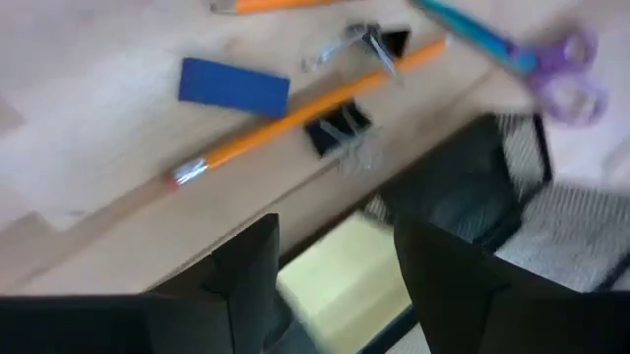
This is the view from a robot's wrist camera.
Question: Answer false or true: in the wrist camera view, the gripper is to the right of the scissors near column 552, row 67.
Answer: False.

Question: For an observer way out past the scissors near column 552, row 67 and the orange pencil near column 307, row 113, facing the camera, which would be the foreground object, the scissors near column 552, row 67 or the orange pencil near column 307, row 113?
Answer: The scissors.

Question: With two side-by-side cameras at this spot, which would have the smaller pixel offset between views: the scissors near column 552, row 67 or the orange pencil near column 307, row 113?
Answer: The scissors.

